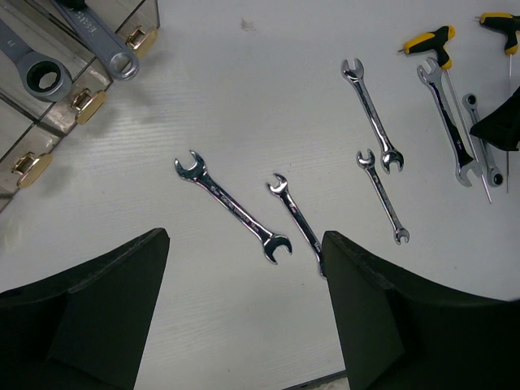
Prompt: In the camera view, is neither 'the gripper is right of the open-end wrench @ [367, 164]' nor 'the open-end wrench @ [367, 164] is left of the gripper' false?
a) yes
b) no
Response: b

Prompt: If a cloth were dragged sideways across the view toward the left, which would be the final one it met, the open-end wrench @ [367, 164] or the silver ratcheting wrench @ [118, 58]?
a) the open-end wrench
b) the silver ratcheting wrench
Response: b

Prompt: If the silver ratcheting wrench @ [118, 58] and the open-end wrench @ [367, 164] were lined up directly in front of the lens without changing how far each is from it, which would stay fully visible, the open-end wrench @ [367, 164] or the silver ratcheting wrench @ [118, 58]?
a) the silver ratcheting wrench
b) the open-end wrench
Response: a

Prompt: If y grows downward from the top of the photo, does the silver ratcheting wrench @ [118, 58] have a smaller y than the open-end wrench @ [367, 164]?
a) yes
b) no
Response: a

